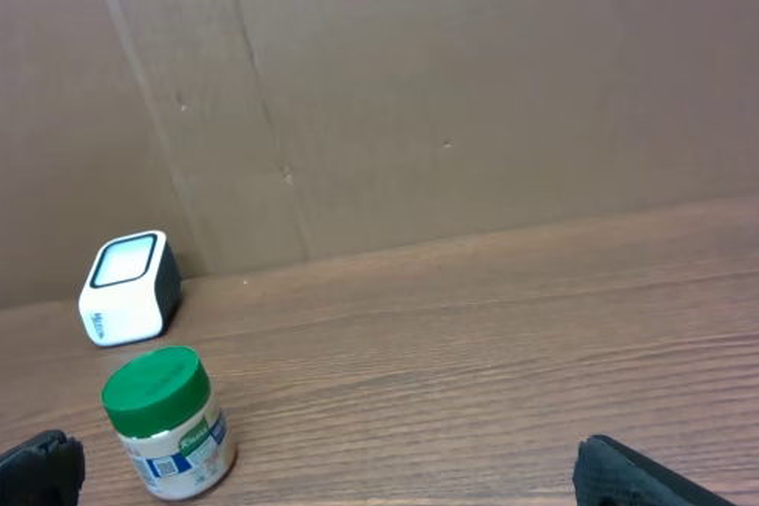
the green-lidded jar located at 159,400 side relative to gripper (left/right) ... Left
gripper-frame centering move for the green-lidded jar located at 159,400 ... 0.109 meters to the left / 0.123 meters down
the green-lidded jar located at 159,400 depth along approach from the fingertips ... 0.171 meters
